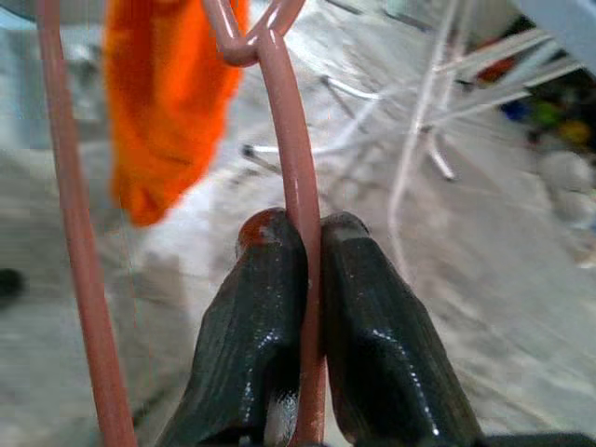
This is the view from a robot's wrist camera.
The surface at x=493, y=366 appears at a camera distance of forty-one inches.
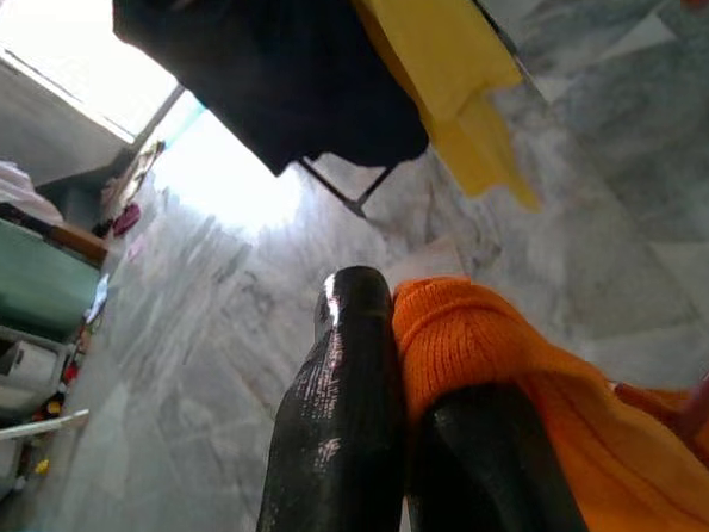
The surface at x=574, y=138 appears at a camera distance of thirty-seven inches.
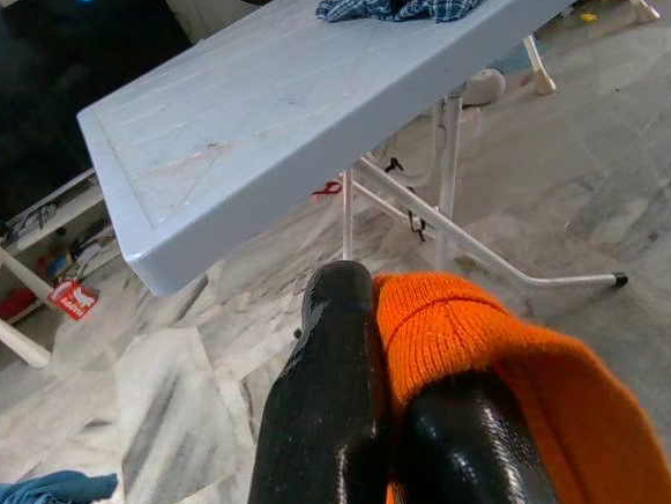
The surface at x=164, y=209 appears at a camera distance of seventeen inches.
